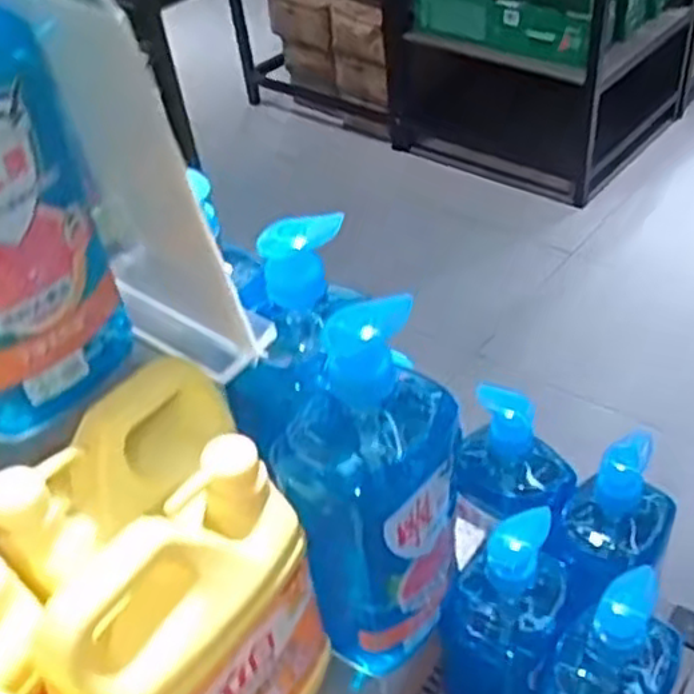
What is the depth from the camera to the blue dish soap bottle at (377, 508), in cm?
51.2
